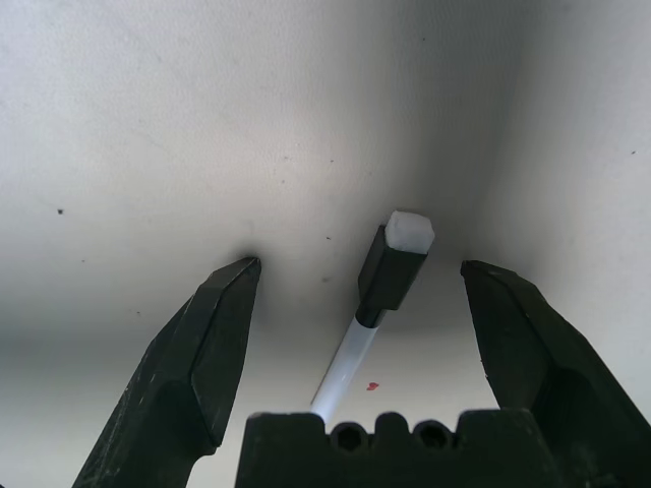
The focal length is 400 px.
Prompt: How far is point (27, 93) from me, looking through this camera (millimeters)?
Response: 96 mm.

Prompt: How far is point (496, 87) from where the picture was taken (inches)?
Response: 3.8 in.

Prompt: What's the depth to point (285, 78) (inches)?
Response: 3.7 in.

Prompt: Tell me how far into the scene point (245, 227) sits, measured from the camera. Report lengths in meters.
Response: 0.118 m.

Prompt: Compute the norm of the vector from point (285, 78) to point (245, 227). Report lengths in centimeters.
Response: 4.4 cm.

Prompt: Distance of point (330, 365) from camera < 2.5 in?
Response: No.

